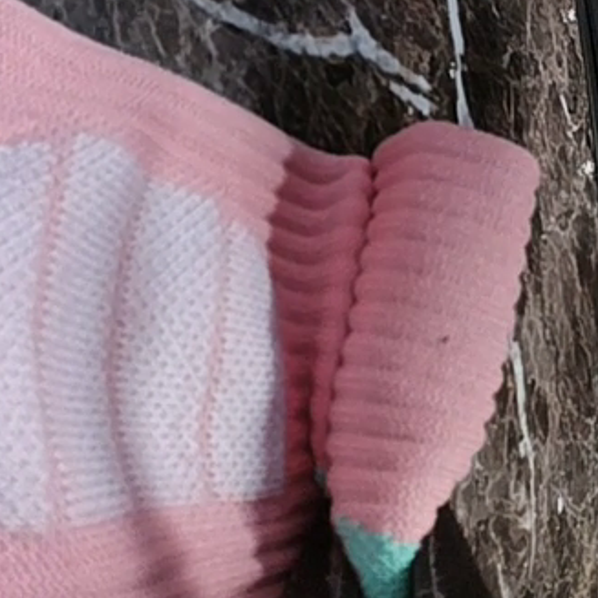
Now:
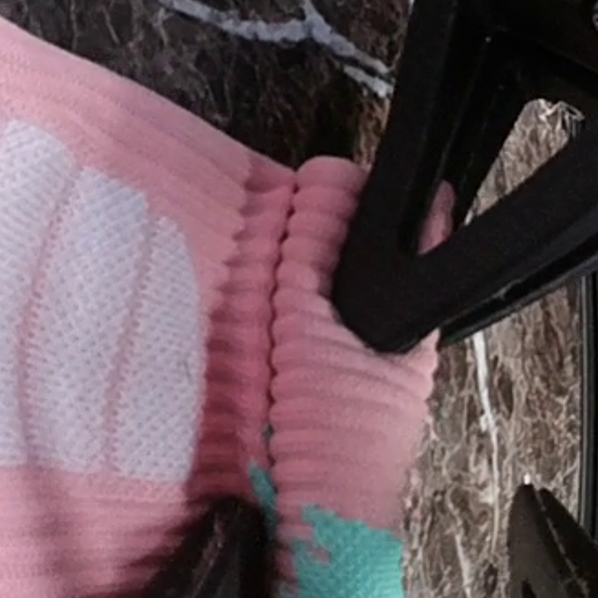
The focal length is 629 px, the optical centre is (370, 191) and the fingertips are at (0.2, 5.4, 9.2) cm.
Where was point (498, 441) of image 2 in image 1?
[535, 466]
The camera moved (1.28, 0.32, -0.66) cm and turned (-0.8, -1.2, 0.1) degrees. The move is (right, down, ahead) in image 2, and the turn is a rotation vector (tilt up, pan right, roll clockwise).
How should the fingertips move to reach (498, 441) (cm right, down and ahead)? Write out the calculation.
Match in image 1: (535, 466)
Lens distortion: too large to triangulate
Depth by eye ≈ 16.3 cm
Right of the camera ≈ 3.5 cm
Down from the camera ≈ 7.0 cm
From the fingertips = (right, down, depth) − fingertips = (3.5, 7.0, 16.3) − (0.2, 5.4, 9.2) = (3.3, 1.6, 7.1) cm
Between the fingers? no
